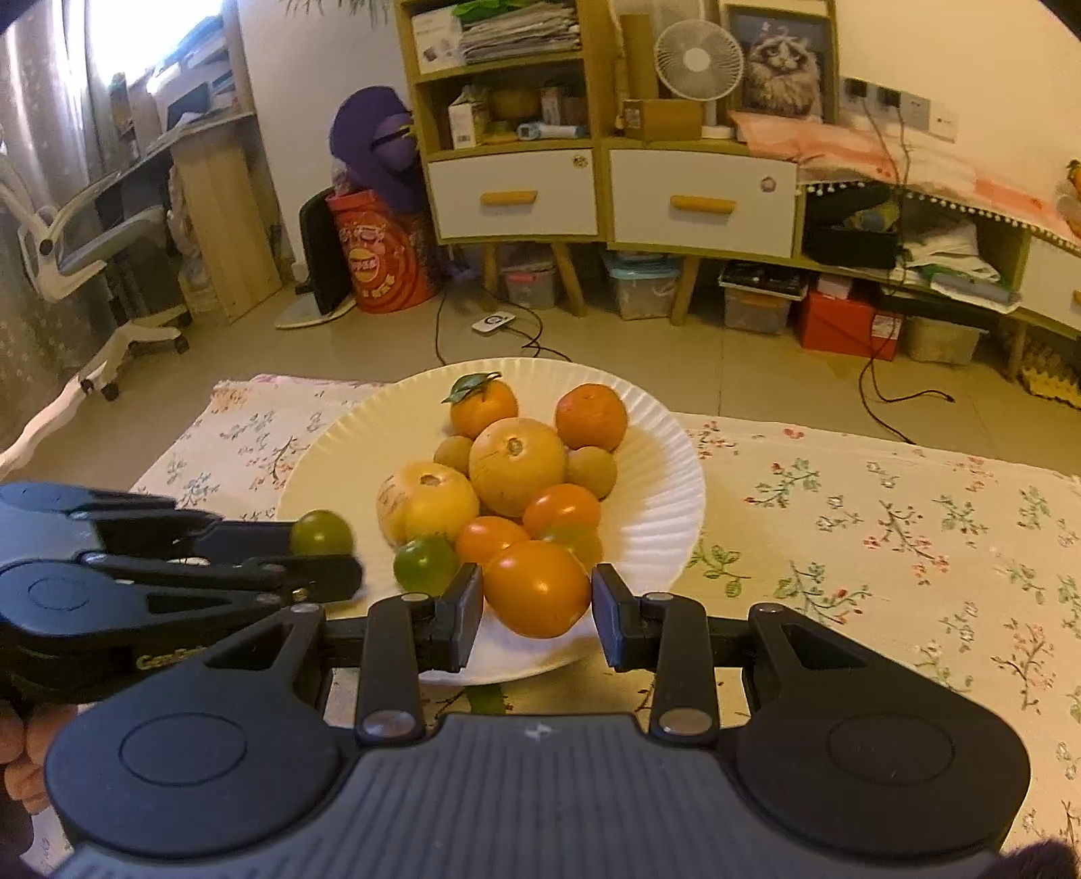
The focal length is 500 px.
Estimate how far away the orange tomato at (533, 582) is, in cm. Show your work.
Physical size ≈ 3.1 cm
Opposite edges: (508, 548), (569, 629)
Size in pixels = √((569 − 508)² + (629 − 548)²) = 101 px
Distance = focal length × physical size / size in pixels = 500 × 3.1 / 101 = 15.3 cm
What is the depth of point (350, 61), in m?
1.014
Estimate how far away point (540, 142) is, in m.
0.841
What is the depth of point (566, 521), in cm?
22.0
